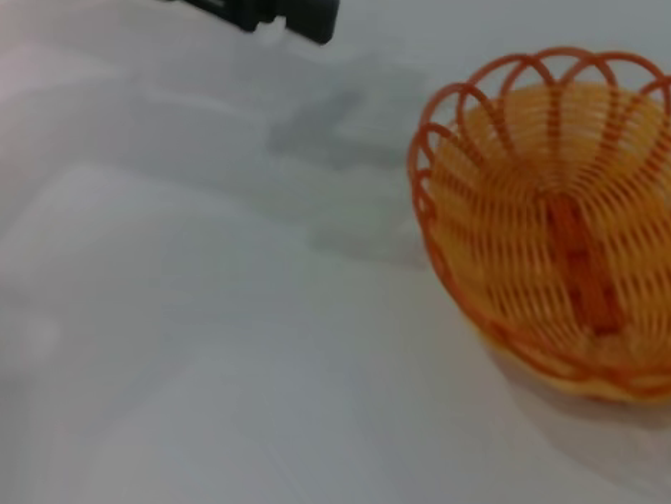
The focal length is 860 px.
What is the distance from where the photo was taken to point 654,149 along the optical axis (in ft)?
1.180

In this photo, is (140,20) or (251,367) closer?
(251,367)

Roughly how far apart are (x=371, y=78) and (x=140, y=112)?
0.133 metres

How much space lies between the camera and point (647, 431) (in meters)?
0.289

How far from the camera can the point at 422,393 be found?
31.8 cm

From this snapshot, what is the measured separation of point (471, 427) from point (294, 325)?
88 millimetres

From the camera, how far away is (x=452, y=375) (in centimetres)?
32.1

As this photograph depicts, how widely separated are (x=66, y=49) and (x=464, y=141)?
31.7 centimetres

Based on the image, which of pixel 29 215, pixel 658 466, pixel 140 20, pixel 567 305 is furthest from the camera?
pixel 140 20

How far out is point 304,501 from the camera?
0.296 metres

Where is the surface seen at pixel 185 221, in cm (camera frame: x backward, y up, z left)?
(-41.9, 1.5, 7.2)

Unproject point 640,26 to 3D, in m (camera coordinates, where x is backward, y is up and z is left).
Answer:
(-0.462, 0.121, -0.163)

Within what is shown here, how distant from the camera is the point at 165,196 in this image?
0.435 m

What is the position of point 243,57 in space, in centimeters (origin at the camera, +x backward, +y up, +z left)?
(-52.0, 11.6, 5.5)

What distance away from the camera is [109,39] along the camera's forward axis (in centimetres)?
57.1

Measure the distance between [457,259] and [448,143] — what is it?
0.205ft

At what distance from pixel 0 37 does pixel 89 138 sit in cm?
17.0

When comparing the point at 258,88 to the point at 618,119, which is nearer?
the point at 618,119

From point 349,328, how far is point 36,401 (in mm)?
129

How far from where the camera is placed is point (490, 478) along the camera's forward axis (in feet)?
0.945

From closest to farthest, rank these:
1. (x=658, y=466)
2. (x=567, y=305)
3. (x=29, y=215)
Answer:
1. (x=658, y=466)
2. (x=567, y=305)
3. (x=29, y=215)

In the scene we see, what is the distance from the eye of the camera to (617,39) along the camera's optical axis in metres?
0.457

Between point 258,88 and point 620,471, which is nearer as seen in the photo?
point 620,471
